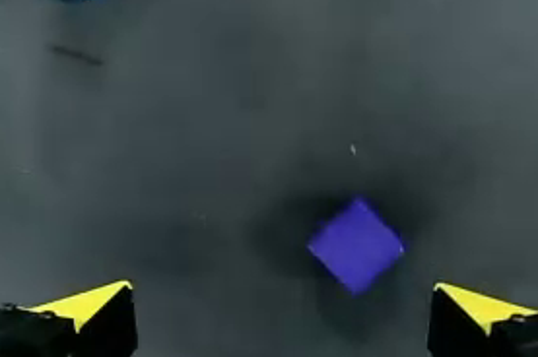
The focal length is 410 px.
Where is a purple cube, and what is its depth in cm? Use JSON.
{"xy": [354, 245], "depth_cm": 16.3}
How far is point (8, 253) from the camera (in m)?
0.236
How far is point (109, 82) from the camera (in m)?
0.233
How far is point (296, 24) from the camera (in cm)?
21.2
